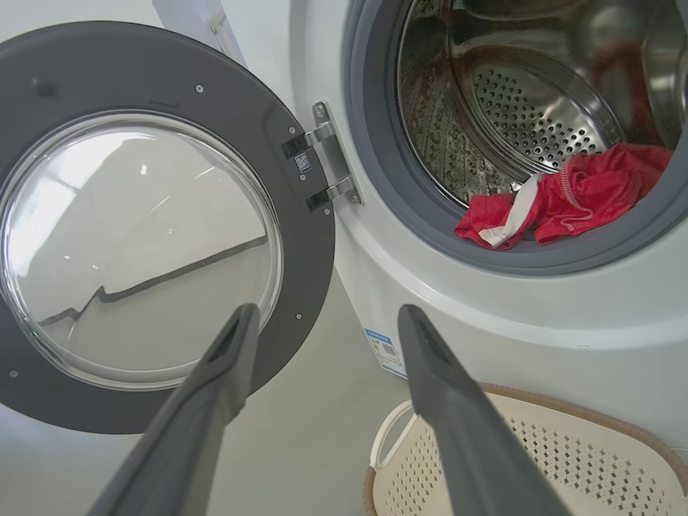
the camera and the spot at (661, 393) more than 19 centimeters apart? Yes.
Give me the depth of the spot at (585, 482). 40.7 centimeters.
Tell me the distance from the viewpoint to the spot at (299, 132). 41.5 centimeters.
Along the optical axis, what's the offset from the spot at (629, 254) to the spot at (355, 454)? 28.3 centimeters.
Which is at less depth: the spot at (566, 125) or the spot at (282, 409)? The spot at (566, 125).
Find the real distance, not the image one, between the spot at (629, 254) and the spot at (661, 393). 13.2 centimeters.
